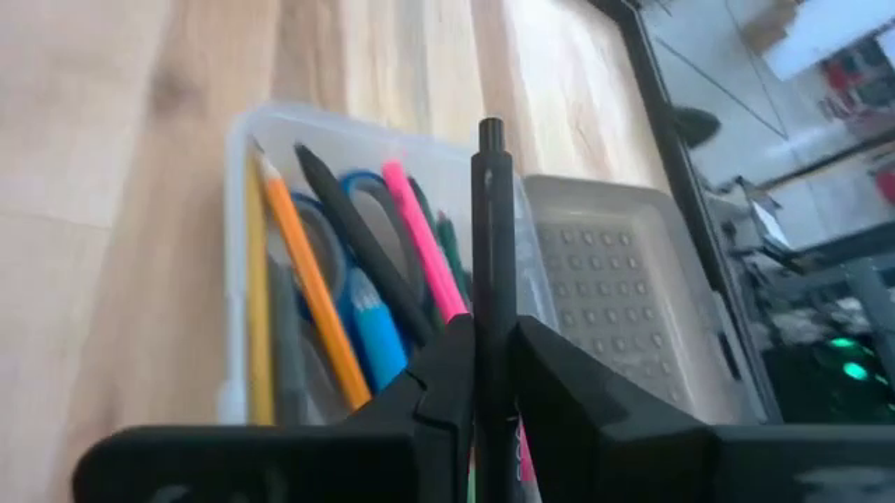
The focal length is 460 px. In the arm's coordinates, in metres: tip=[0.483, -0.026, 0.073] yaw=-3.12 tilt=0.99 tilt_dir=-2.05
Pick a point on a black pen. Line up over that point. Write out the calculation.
Black pen: pixel (492, 239)
Spot straight below the gripper: (367, 377)
Gap right in the image ≈ -0.011 m, ignoring height (the point only appears right of the landing spot because of the viewpoint)
Gap up in the image ≈ 0.016 m
Image right, in the arm's axes = (cos(yaw), sin(yaw)) = (cos(-3.12), sin(-3.12)) = (-1.000, -0.022)
Image up, in the arm's axes = (-sin(yaw), cos(yaw)) = (0.022, -1.000)
Move = gap right × image right + gap up × image up = -0.011 × (-1.000, -0.022) + 0.016 × (0.022, -1.000) = (0.011, -0.016) m
New position = tip + move = (0.483, -0.026) + (0.011, -0.016) = (0.494, -0.042) m
Distance to move = √(0.011² + (-0.016)²) = 0.019 m
Lined up already (within 0.02 m)? 0.019 < 0.02, so yes
